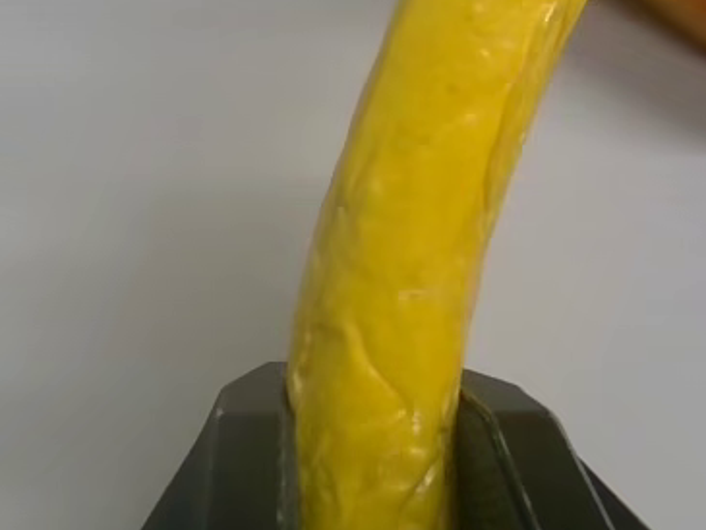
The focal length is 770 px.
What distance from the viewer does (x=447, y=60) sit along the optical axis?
0.261 feet

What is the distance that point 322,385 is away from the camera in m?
0.071

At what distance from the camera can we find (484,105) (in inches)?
3.12

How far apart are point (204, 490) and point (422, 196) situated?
0.113ft

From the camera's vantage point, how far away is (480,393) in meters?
0.077

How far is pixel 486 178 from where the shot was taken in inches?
3.07

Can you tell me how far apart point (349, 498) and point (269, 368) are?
0.74 inches

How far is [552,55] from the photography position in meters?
0.084

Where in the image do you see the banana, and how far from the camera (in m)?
(401, 447), 0.069 m

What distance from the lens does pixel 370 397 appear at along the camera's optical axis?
7.0 cm

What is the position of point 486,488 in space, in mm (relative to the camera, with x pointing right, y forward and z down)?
(12, 68, 20)

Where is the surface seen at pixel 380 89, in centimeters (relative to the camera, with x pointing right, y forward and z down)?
(0.3, 8.1, -1.8)

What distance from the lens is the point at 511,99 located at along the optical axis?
0.080 metres

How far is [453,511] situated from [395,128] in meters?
0.038
